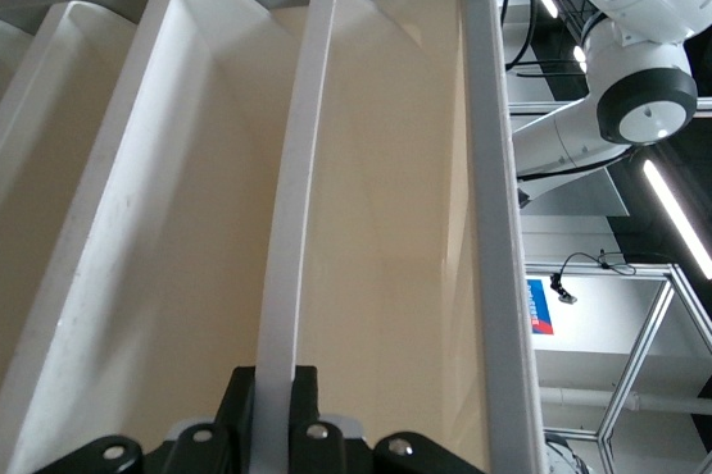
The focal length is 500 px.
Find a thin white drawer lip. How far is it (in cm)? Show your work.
Location: (281, 278)
Opposite edges: (268, 247), (304, 251)
Size in the image = sqrt((304 - 268)**2 + (251 - 247)**2) = 36 px
Actual size ~ 1.2 cm
Depth = focal length * actual size / size in the image = 500 * 1.2 / 36 = 16.7 cm
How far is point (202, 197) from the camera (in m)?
0.237
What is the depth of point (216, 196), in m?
0.249
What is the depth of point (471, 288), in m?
0.143
